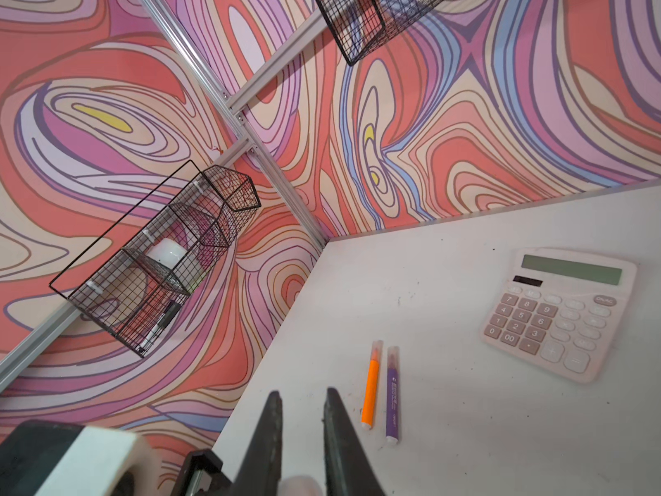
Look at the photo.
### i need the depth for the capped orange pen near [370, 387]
44.8 centimeters

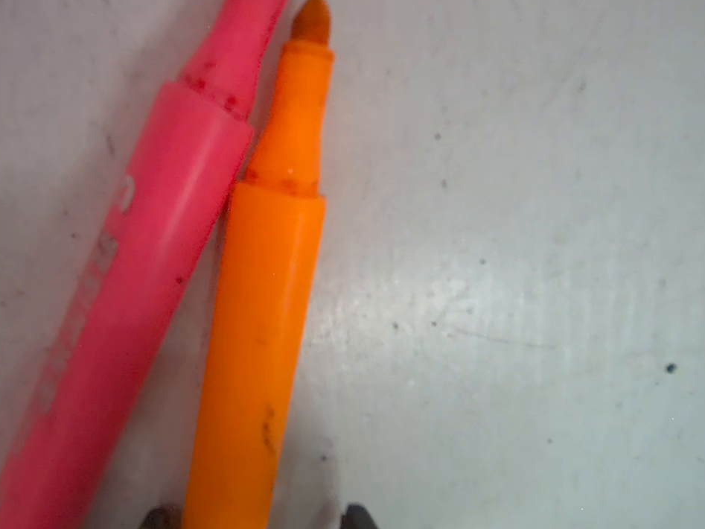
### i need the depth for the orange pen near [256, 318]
7.3 centimeters

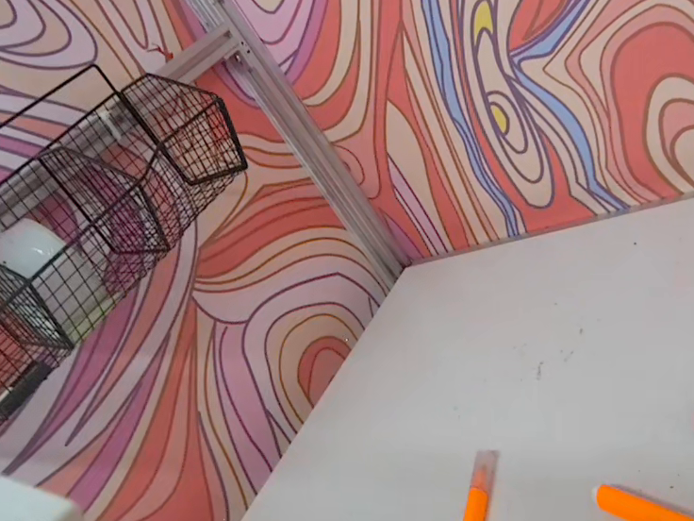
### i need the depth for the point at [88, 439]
66.6 centimeters

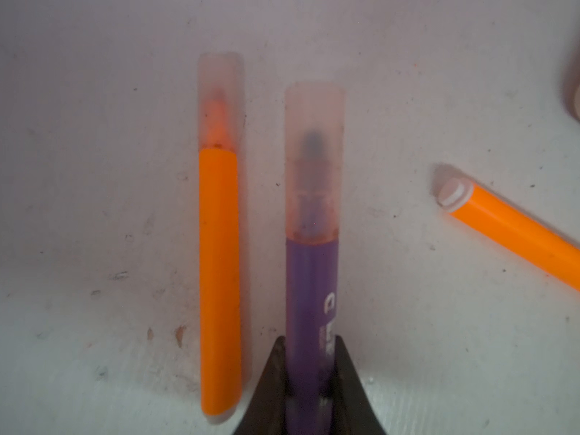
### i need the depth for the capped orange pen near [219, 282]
9.5 centimeters

